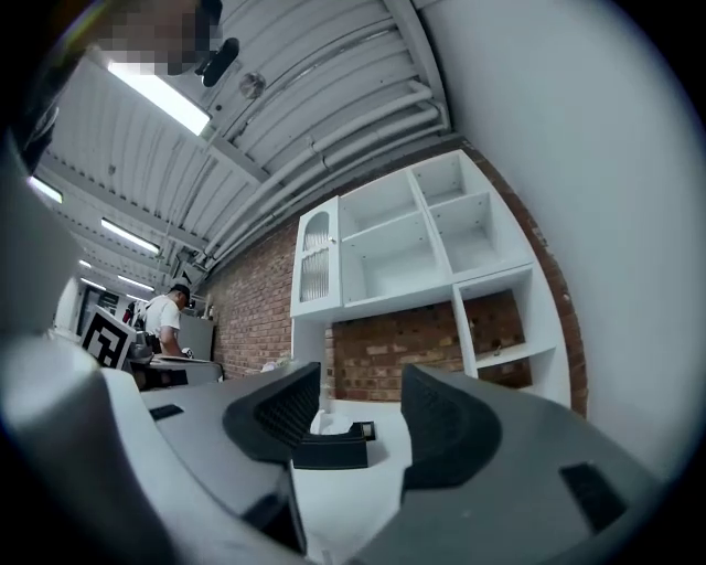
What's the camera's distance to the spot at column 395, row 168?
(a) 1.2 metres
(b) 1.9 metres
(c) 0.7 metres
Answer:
a
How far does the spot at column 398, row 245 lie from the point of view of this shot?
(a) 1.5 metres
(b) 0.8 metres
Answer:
b
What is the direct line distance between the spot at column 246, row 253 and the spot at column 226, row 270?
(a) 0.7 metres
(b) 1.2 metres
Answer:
a
